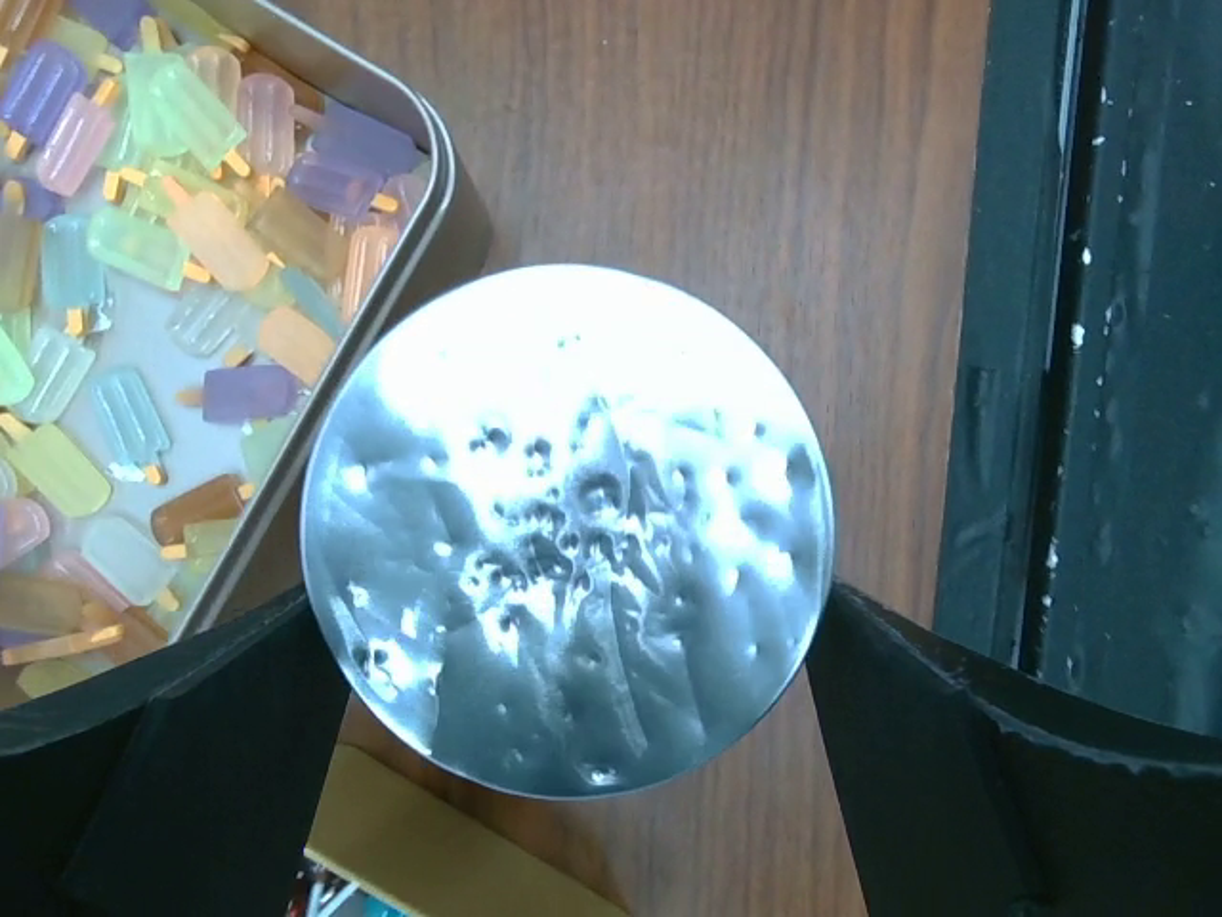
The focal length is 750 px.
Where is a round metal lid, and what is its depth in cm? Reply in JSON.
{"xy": [566, 514], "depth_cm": 10.3}
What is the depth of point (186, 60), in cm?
20.0
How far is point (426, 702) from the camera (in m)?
0.10
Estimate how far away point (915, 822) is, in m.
0.09
